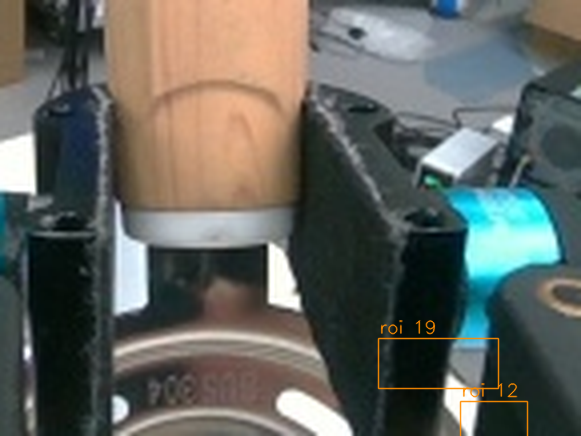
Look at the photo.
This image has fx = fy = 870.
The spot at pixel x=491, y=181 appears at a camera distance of 1.79 m.
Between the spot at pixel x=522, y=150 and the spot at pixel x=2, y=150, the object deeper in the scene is the spot at pixel x=522, y=150.
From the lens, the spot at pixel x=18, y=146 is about 0.71 m away.
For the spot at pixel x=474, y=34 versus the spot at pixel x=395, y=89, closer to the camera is the spot at pixel x=395, y=89.
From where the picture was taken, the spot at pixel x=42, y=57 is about 2.26 m away.
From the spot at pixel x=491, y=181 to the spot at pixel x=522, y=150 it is 0.13 m.
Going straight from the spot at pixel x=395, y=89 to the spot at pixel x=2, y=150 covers 1.78 m.
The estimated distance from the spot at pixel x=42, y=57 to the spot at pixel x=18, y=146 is 1.66 m.
